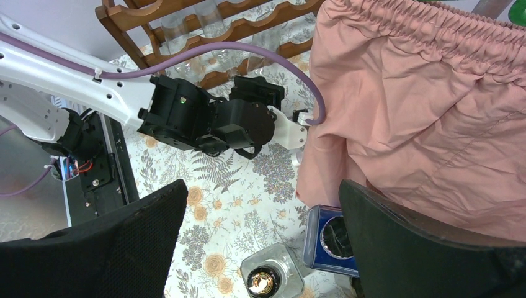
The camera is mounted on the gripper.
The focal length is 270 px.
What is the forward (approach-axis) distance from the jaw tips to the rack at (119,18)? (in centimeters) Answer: 37
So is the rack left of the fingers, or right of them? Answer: left
